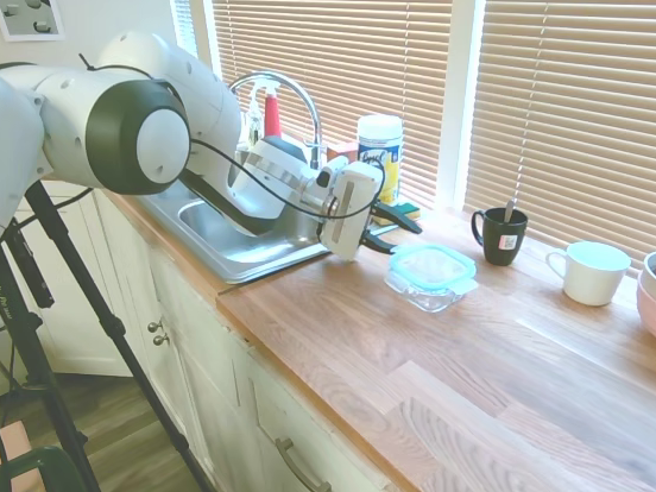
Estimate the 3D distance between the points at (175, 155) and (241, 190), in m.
0.176
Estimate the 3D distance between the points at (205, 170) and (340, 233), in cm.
31.5
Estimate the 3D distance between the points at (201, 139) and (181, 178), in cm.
7.2
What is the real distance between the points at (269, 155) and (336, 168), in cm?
12.2
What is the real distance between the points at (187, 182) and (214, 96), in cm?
12.6
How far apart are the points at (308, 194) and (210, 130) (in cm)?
27.4
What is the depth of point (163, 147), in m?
0.614
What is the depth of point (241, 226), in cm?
78.7
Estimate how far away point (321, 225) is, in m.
0.929
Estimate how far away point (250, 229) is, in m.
0.797
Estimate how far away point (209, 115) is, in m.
0.596
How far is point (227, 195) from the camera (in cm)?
72.4
